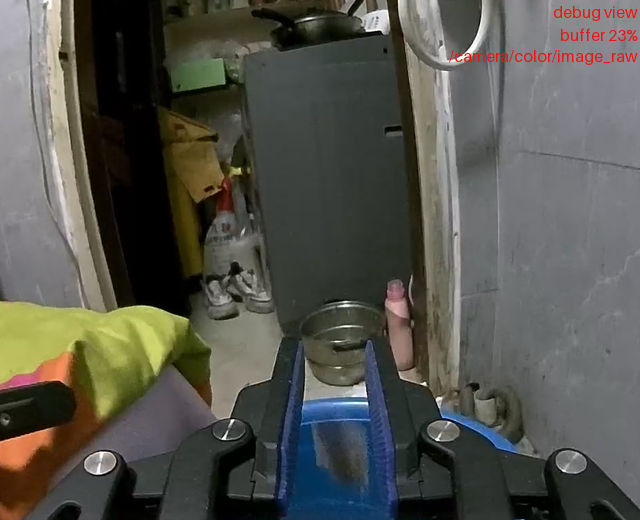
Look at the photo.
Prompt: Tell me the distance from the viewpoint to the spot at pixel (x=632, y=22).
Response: Roughly 0.322 m

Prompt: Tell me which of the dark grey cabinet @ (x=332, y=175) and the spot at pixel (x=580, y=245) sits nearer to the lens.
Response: The spot at pixel (x=580, y=245)

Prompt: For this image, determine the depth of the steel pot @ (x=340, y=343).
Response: Roughly 0.986 m

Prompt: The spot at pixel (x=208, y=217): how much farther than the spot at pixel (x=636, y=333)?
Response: Roughly 1.259 m

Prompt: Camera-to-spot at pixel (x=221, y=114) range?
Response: Roughly 1.737 m

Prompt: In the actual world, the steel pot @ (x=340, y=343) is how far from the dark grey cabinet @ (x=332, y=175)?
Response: Roughly 0.431 m

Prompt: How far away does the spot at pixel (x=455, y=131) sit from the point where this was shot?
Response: Roughly 0.724 m

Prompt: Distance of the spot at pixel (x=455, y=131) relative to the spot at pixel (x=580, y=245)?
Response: Roughly 0.321 m

